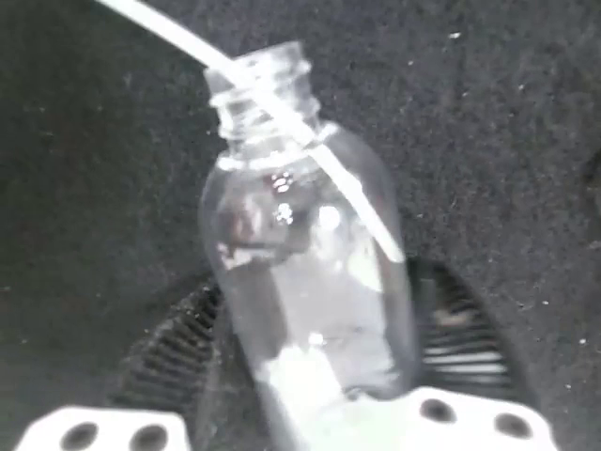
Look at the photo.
Query: Is the surface at <481, 430> nearer the camera than the thin white tube at <170, 36>, or is it the reverse?
A. the surface at <481, 430>
B. the thin white tube at <170, 36>
Result: A.
Query: Find the real distance, not the image one, between the thin white tube at <170, 36> and the surface at <81, 71>.
A. 35 millimeters
B. 22 millimeters
Result: B.
Query: When you look at this picture and think about how far things are from the camera, which would you say is nearer, the surface at <411, 116> or the surface at <554, 308>?
A. the surface at <411, 116>
B. the surface at <554, 308>
Result: A.
Query: camera to the surface at <142, 145> distance pls
A. 69 millimeters
B. 106 millimeters
Result: B.
Query: Can you tell how far the surface at <34, 79> is from the camera?
A. 183 millimeters
B. 99 millimeters
C. 53 millimeters
Result: B.
Query: Estimate the distance that separates the surface at <554, 308> and the surface at <392, 192>.
A. 69 millimeters
B. 140 millimeters
Result: A.
Query: Camera-to-surface at <81, 71> range?
A. 64 millimeters
B. 41 millimeters
C. 153 millimeters
D. 99 millimeters
Result: D.
Query: Give the depth of the surface at <392, 192> relative to the camera.
A. 59 millimeters
B. 113 millimeters
Result: B.
